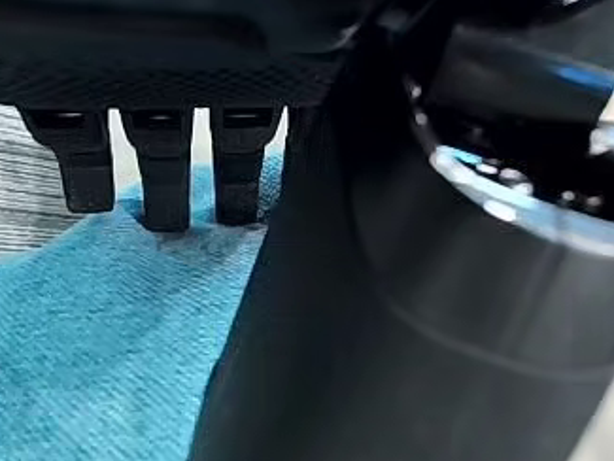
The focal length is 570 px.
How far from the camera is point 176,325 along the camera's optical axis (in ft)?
0.430

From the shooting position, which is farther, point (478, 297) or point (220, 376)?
point (220, 376)

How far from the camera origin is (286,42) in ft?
0.207

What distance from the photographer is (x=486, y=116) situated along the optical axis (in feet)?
0.220

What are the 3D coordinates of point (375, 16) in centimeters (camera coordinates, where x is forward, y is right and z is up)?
(6.1, 0.7, 2.3)

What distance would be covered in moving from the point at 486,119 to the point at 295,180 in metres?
0.023

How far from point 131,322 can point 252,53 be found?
0.286 feet

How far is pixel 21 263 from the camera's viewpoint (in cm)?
15.3

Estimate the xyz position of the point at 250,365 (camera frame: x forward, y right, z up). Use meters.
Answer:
(0.073, -0.007, -0.017)

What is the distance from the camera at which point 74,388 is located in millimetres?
127

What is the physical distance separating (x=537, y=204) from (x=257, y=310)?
3.4 cm

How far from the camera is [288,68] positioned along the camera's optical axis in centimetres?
7.1

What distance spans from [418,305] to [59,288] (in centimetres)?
11.3

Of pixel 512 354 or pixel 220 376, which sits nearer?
pixel 512 354

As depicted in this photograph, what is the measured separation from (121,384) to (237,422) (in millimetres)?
60

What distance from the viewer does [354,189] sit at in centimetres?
5.9

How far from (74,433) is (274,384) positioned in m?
0.073

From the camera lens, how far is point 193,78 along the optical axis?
75mm

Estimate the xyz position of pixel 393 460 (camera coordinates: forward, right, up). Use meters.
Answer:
(0.066, 0.009, -0.024)

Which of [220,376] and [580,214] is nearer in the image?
[580,214]

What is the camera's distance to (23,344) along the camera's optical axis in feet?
0.443
